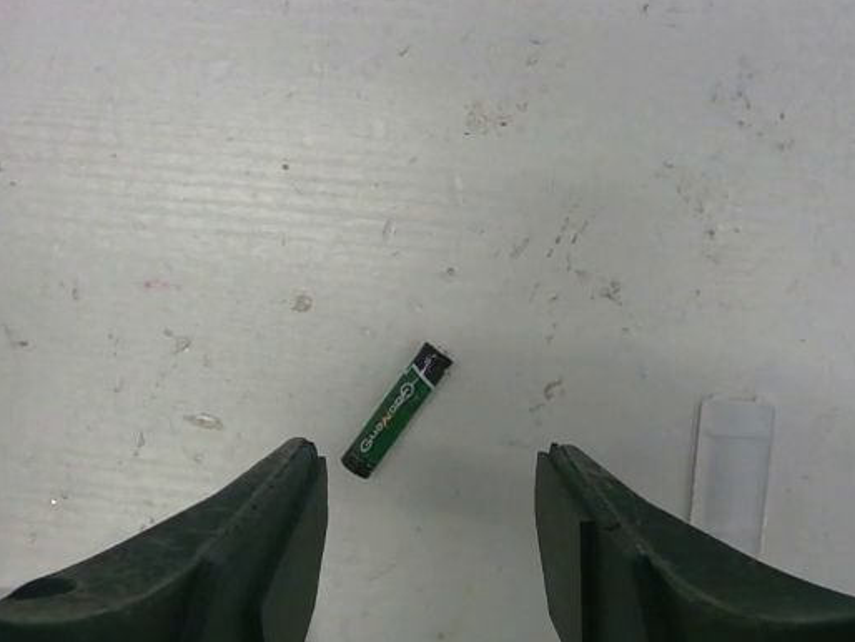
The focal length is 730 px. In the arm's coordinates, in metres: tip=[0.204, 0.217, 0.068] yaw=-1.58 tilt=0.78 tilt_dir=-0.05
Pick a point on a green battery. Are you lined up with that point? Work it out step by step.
Green battery: at (411, 390)
Spot straight below the gripper: (423, 410)
Error right in the picture ≈ -0.003 m
Error up in the picture ≈ 0.006 m
Picture right, in the arm's axes = (cos(yaw), sin(yaw)) = (cos(-1.58), sin(-1.58)) = (-0.009, -1.000)
Picture up, in the arm's axes = (-sin(yaw), cos(yaw)) = (1.000, -0.009)
Move = error right × picture right + error up × picture up = -0.003 × (-0.009, -1.000) + 0.006 × (1.000, -0.009) = (0.006, 0.003) m
New position = tip + move = (0.204, 0.217) + (0.006, 0.003) = (0.210, 0.220) m
Distance to move = √(0.006² + 0.003²) = 0.007 m
Lined up (within 0.02 m)? 0.007 < 0.02, so yes
